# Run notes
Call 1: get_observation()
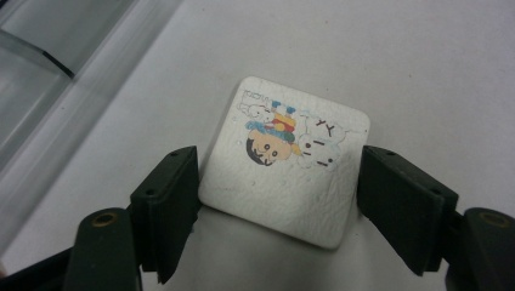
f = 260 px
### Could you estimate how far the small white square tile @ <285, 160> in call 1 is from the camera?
around 11.1 centimeters

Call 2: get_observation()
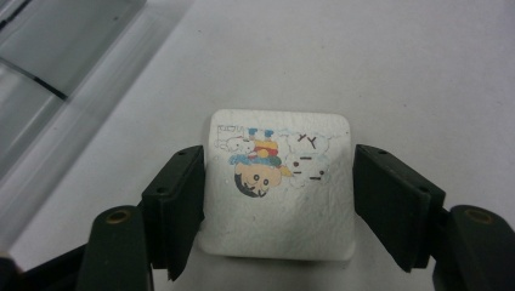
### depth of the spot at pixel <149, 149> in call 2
around 11.5 centimeters

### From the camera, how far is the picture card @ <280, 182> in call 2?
around 9.0 centimeters

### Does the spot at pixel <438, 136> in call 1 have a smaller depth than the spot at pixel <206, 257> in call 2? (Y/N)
N

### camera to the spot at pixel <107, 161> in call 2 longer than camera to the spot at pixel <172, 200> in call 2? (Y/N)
Y

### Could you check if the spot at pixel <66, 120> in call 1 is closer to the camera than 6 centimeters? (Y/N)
N

